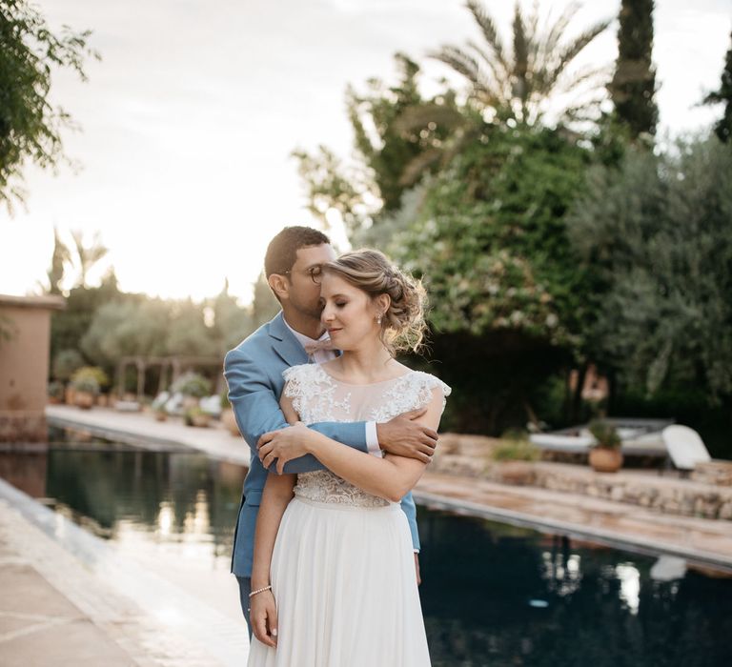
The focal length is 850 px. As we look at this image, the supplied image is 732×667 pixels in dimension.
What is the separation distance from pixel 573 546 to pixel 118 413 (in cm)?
2549

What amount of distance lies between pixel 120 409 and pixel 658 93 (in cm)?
2214

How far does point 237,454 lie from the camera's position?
53.8 feet

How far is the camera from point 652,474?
13227mm

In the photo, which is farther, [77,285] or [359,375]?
[77,285]

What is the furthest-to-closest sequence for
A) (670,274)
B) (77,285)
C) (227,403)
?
(77,285), (227,403), (670,274)

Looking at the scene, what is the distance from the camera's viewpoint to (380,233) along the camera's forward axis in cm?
2439

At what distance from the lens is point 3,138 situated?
5.07 metres

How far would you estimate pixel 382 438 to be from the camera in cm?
214

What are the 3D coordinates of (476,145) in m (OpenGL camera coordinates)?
(2.05, 3.50, -15.77)

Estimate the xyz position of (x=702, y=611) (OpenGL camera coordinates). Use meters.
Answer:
(2.57, -2.12, -6.45)

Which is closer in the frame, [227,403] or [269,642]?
[269,642]

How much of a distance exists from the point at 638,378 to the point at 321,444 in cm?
1188

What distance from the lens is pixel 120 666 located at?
13.3 feet

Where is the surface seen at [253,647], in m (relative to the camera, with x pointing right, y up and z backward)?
(-0.32, -0.88, -2.39)

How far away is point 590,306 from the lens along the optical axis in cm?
1412

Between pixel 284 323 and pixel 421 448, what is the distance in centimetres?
68

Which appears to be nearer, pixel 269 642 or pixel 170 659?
pixel 269 642

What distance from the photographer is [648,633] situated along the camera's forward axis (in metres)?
5.93

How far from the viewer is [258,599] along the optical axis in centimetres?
228

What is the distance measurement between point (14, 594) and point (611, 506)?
25.9ft

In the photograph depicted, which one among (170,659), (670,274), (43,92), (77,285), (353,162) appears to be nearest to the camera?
(170,659)

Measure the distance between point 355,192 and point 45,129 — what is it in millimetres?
26200
